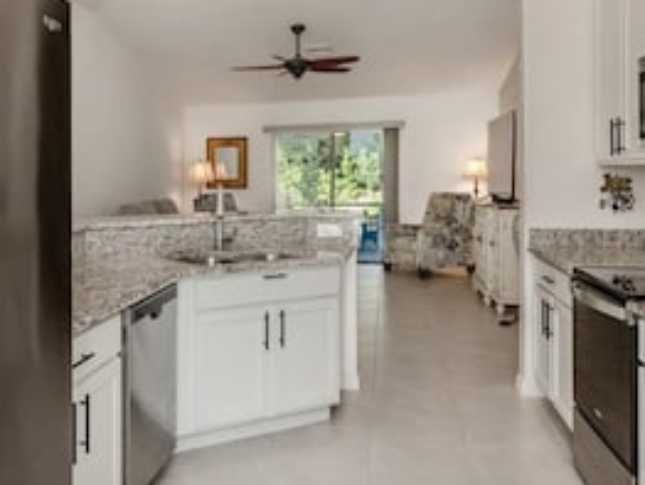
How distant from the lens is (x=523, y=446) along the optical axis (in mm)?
3492

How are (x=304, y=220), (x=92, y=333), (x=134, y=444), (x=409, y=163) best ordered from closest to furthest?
(x=92, y=333), (x=134, y=444), (x=304, y=220), (x=409, y=163)

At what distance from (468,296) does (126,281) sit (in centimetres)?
564

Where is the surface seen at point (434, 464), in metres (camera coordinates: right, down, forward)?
(0.46, 1.00, 3.22)

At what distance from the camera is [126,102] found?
7.31 m

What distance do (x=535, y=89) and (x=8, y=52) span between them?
142 inches

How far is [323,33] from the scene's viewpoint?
295 inches

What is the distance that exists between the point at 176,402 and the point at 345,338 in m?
1.39

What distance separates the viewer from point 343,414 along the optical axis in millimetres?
3800

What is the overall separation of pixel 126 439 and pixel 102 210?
15.2ft

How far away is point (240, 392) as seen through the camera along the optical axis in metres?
3.26

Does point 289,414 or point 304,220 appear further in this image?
point 304,220

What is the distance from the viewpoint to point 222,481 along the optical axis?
2.89 metres

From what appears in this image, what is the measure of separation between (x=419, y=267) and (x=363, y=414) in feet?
19.7

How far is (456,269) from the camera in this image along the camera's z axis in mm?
10060

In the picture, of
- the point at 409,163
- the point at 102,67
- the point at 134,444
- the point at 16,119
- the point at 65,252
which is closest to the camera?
the point at 16,119

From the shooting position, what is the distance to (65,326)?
1339 millimetres

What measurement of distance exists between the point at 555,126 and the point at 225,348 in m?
2.35

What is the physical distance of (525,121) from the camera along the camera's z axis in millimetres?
4165

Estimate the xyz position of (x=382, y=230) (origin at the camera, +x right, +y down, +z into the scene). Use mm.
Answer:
(779, -205, 10234)

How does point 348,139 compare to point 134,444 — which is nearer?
point 134,444

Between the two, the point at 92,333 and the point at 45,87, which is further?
the point at 92,333

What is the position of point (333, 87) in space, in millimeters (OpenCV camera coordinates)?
(65, -2196, 9423)
